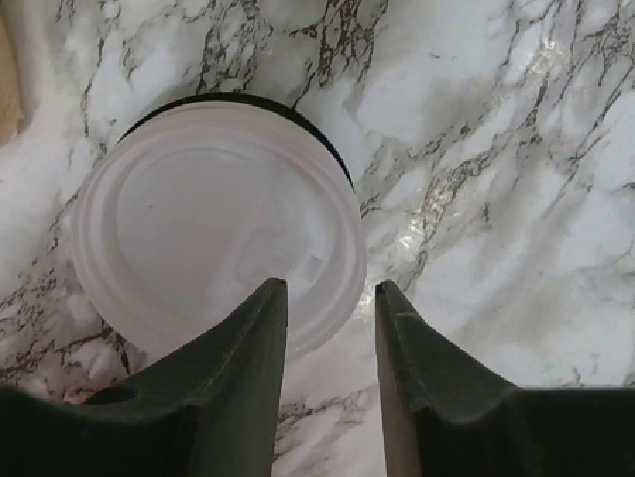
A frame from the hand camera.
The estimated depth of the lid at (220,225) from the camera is 178mm.
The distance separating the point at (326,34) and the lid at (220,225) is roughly 80mm.
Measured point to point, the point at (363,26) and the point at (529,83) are 68mm apart.
